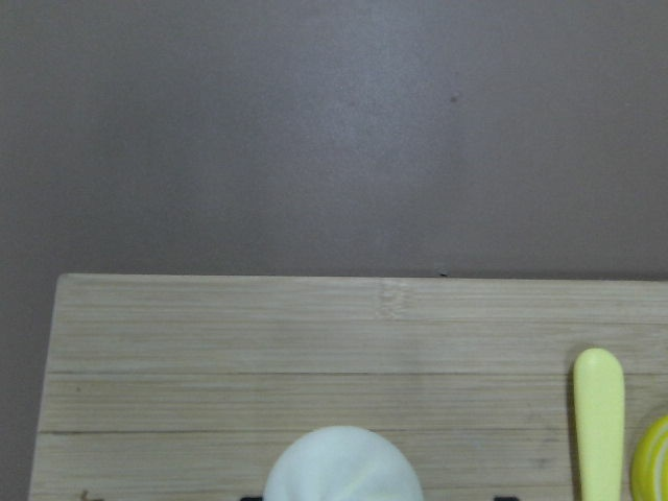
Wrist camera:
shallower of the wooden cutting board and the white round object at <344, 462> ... the white round object
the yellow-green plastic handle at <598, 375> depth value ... 206 millimetres
